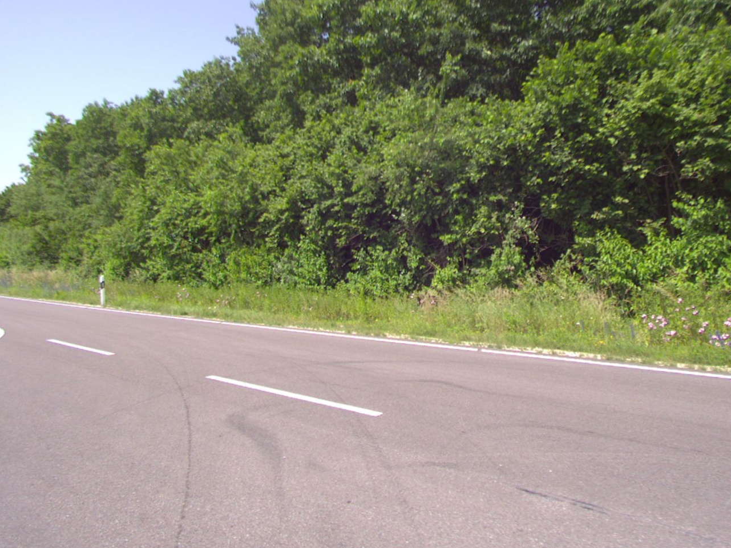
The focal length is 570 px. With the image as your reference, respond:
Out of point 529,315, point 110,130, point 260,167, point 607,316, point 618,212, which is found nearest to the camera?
point 607,316

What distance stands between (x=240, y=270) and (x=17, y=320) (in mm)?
7653

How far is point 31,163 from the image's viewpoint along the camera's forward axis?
67.8 m

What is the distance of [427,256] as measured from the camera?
1779 cm

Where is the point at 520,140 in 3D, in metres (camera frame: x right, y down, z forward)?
(3.79, -3.18, 13.64)

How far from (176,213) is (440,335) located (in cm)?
1733

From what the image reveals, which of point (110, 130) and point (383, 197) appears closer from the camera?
point (383, 197)

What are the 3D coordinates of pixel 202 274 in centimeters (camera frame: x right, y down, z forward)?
(-716, -2, 2544)

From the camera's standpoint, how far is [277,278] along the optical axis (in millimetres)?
21192

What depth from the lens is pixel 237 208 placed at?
2284 centimetres

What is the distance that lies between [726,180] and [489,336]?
23.6 feet

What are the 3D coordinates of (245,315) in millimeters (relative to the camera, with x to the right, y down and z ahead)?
(-3371, 1119, 16314)

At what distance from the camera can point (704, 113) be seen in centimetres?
1085

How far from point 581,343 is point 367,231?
967cm

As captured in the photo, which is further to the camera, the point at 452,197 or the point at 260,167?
the point at 260,167

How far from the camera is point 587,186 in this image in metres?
13.1

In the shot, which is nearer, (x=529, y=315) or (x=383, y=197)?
(x=529, y=315)

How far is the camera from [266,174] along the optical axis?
23.4 m

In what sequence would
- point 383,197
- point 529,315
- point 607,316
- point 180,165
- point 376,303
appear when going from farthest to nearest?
point 180,165, point 383,197, point 376,303, point 529,315, point 607,316

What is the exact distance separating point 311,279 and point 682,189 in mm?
11715

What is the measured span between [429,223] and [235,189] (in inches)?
318

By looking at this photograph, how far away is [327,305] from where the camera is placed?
51.7 ft

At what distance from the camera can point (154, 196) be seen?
2685cm
